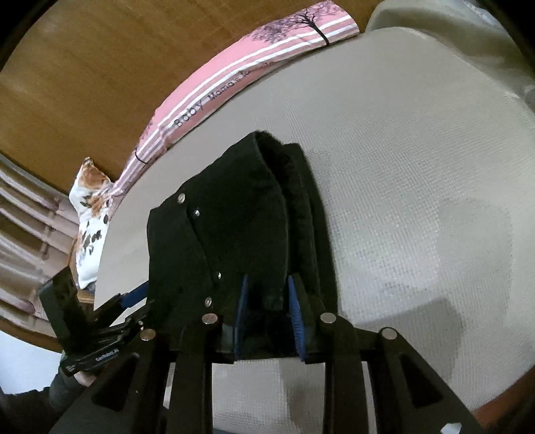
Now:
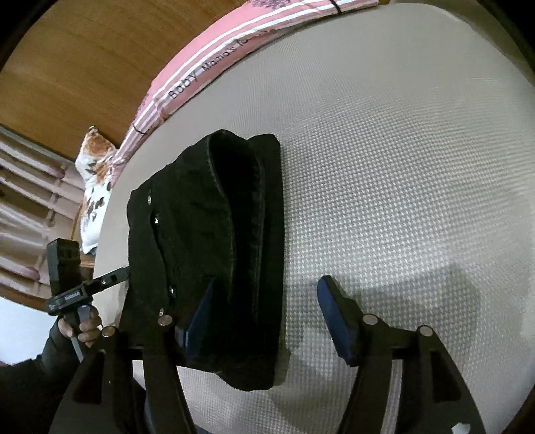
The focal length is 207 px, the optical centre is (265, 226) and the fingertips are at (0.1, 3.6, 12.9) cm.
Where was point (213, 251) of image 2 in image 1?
[263, 242]
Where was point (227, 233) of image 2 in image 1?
[282, 220]
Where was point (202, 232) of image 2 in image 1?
[249, 225]
